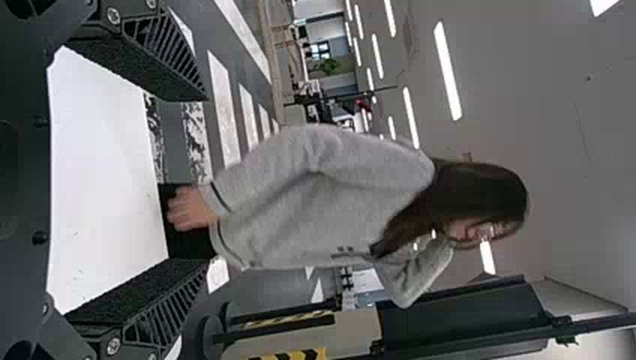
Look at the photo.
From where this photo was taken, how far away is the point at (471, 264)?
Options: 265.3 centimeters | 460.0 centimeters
460.0 centimeters

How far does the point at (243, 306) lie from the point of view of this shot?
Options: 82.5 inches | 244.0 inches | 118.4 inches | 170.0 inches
118.4 inches

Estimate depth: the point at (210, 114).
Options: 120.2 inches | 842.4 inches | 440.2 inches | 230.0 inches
120.2 inches

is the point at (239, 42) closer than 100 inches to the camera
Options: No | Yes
No

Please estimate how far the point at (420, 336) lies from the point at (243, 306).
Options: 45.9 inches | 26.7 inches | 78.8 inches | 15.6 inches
78.8 inches

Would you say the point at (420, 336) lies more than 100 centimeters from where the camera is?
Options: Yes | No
Yes

